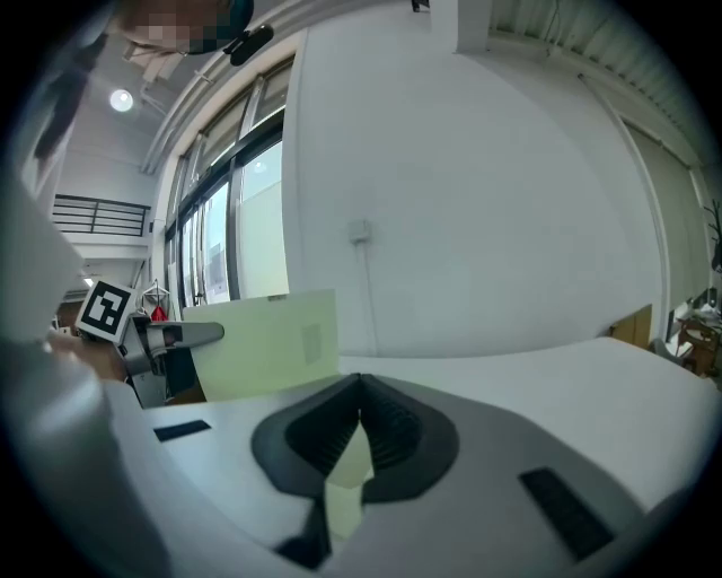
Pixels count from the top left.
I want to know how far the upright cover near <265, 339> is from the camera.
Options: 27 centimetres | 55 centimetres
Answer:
27 centimetres
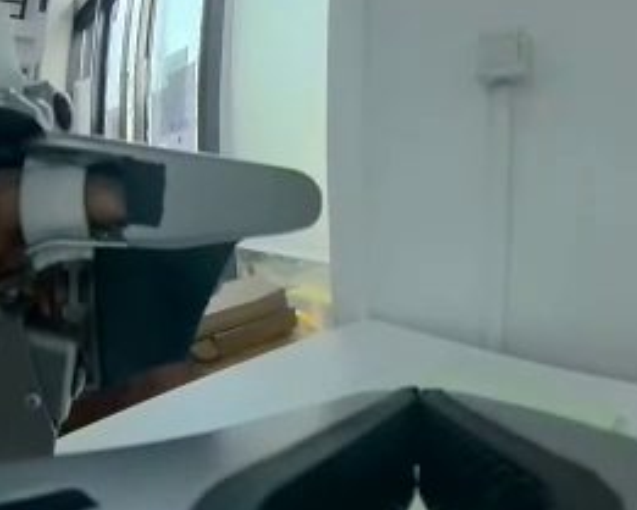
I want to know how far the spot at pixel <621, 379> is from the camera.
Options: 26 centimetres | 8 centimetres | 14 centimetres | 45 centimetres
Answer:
45 centimetres
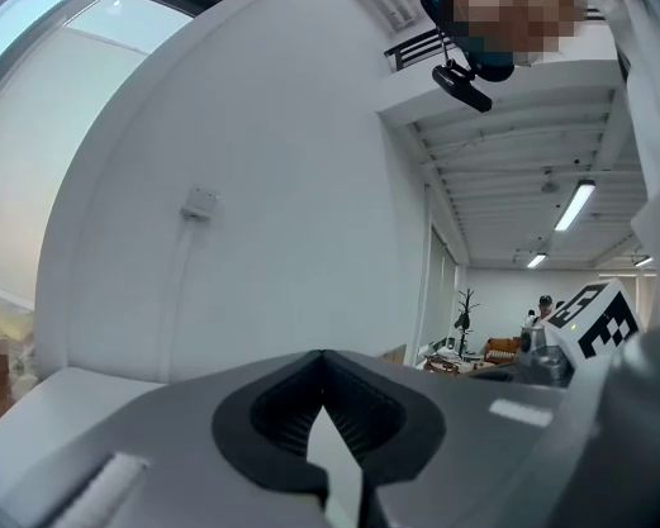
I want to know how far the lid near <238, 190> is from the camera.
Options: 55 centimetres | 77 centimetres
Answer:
55 centimetres
